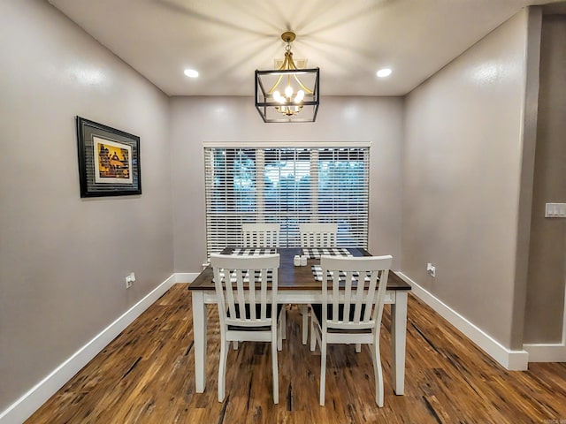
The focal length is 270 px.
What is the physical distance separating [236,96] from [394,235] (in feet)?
10.3

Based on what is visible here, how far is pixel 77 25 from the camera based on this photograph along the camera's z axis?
2.21 meters

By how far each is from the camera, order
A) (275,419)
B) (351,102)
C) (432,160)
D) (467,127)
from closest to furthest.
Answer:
(275,419)
(467,127)
(432,160)
(351,102)

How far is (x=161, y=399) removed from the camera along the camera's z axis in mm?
1881

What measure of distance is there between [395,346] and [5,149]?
2804 mm

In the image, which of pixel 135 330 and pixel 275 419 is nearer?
pixel 275 419

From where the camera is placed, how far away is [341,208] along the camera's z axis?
13.5 ft

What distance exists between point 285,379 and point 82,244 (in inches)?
77.7

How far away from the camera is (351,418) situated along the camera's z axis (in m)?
1.72

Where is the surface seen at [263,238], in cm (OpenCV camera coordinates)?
(-23, 33, 334)

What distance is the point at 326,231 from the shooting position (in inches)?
131

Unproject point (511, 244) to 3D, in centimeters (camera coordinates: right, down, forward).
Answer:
(182, 26, 216)

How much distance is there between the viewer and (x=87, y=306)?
231cm

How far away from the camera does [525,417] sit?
1722 millimetres

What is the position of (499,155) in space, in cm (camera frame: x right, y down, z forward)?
(182, -47, 228)

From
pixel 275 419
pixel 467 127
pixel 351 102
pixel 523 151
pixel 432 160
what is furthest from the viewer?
pixel 351 102

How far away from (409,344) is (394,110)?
3.13m

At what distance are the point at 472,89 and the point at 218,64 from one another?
254cm

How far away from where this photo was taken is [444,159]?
3.05 meters

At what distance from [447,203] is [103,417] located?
3.51 metres

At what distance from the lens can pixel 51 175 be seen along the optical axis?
1972 millimetres

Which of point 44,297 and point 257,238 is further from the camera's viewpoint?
point 257,238

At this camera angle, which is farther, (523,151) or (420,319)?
(420,319)
